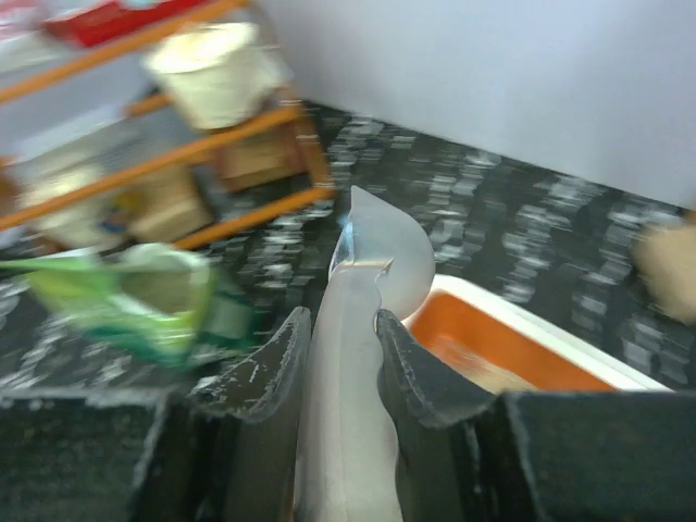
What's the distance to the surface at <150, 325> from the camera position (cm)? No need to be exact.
45
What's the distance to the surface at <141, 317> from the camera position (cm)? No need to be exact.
43
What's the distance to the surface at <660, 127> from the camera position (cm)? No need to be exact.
48
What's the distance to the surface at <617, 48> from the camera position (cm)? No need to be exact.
43
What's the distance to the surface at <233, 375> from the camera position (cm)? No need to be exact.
9
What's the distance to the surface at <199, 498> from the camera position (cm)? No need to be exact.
4
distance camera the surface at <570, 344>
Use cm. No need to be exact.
36
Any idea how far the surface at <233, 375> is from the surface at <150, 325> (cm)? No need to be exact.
41
